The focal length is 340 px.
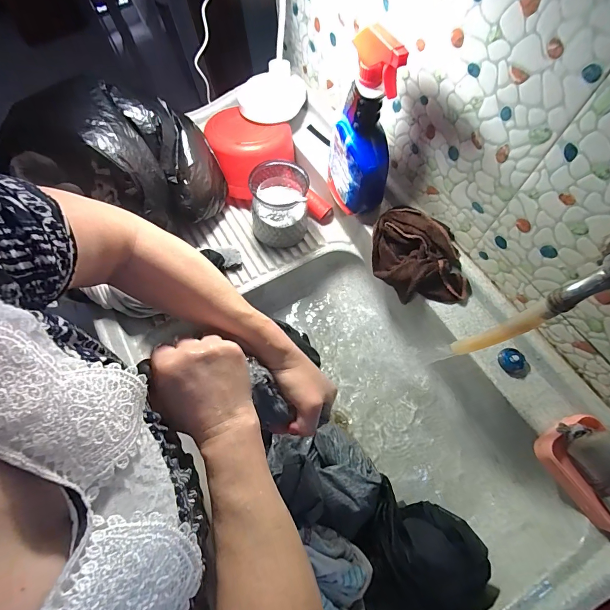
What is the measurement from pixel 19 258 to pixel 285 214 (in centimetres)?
42.7

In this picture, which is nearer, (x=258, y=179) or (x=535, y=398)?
(x=535, y=398)

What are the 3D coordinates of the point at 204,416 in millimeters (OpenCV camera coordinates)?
(-91, 101, 309)

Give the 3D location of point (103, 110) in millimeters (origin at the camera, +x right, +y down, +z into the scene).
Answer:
(-283, -273, 481)

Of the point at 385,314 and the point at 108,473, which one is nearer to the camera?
the point at 108,473

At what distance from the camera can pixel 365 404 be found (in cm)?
65.7

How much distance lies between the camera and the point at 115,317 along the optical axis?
0.571 meters

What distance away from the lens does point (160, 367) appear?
309 millimetres

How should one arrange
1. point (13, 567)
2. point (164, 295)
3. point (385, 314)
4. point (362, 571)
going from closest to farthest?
point (13, 567)
point (164, 295)
point (362, 571)
point (385, 314)

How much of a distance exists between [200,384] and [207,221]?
449mm

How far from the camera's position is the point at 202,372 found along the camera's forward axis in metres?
0.317

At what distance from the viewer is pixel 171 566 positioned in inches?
7.73

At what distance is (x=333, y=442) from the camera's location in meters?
0.563

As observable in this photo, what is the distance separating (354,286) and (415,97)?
1.172ft

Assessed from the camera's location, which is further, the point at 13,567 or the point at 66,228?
the point at 66,228

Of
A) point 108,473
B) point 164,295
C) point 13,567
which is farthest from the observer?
point 164,295

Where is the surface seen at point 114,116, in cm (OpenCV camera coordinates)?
(-27.1, -26.8, 48.6)

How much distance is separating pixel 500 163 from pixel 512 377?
0.295m

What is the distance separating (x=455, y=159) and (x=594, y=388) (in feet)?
1.174

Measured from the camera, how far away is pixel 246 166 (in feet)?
2.103

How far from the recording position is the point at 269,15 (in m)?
0.613

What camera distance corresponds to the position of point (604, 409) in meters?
0.448
